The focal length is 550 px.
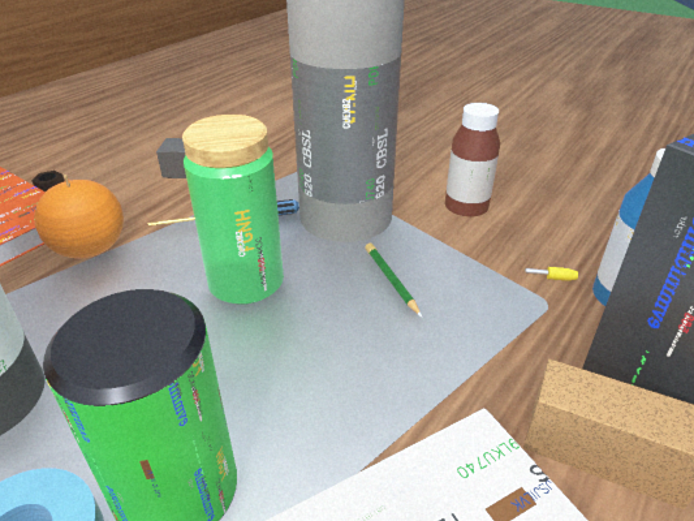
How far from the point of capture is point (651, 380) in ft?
1.07

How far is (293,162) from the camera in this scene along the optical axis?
611mm

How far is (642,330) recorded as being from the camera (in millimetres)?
320

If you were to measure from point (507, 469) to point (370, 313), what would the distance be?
15.8 centimetres

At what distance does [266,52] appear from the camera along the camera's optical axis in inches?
36.33

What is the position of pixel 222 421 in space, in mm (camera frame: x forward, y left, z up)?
(267, 61, -78)

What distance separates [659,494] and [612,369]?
0.246 ft

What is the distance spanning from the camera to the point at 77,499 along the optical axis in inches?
11.08

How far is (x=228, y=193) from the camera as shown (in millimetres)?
358

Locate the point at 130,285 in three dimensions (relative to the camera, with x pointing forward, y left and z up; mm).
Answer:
(443, 175, -20)

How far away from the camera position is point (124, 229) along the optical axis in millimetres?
506

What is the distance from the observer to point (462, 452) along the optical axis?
301 mm

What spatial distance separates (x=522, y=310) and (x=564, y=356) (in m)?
0.05

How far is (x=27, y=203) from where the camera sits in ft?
1.66

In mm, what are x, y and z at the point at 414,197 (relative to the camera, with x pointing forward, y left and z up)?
(551, -68, 64)
